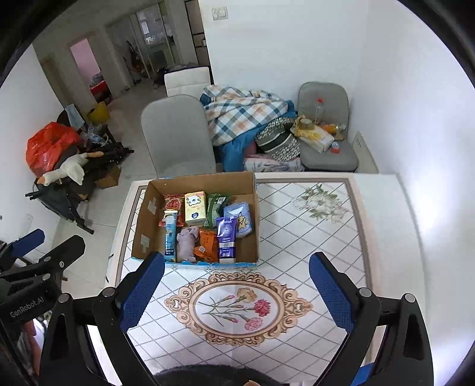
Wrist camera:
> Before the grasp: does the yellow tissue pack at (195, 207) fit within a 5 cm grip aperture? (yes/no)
no
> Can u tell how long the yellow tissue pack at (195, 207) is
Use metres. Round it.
0.10 m
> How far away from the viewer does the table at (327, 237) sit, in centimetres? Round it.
50 cm
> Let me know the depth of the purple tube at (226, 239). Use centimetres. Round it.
49 cm
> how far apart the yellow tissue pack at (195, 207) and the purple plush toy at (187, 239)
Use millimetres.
101 mm
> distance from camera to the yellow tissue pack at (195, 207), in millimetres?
541 mm
